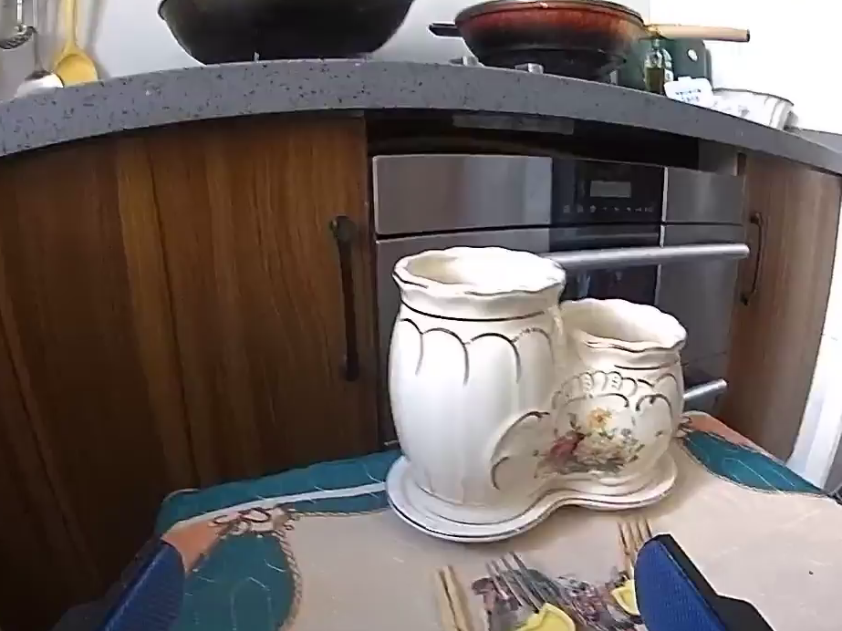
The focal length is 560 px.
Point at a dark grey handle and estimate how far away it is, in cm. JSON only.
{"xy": [343, 227], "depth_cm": 45.9}
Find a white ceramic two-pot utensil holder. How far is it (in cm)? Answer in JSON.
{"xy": [530, 404], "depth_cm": 26.0}
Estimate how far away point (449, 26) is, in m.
0.83
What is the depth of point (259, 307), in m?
0.47
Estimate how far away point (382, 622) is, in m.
0.26
